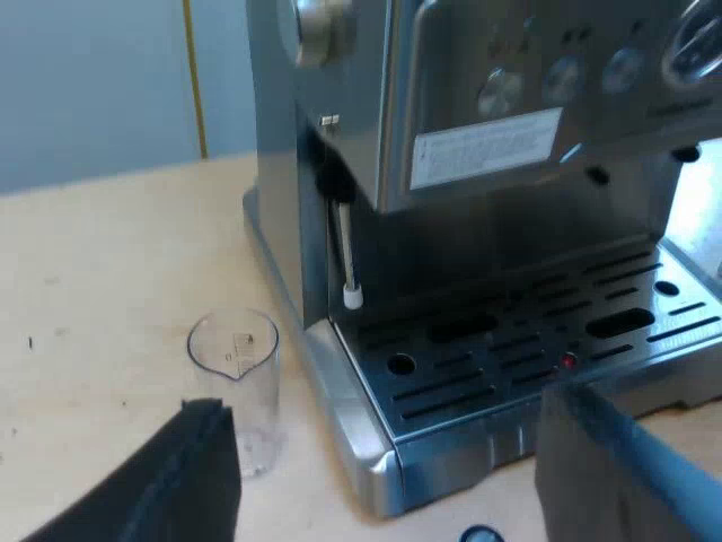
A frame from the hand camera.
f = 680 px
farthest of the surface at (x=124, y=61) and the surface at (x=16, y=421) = surface at (x=124, y=61)
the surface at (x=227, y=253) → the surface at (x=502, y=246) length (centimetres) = 26
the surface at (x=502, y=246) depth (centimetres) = 51
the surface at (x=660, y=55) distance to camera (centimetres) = 30
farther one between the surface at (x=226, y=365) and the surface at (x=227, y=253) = surface at (x=227, y=253)
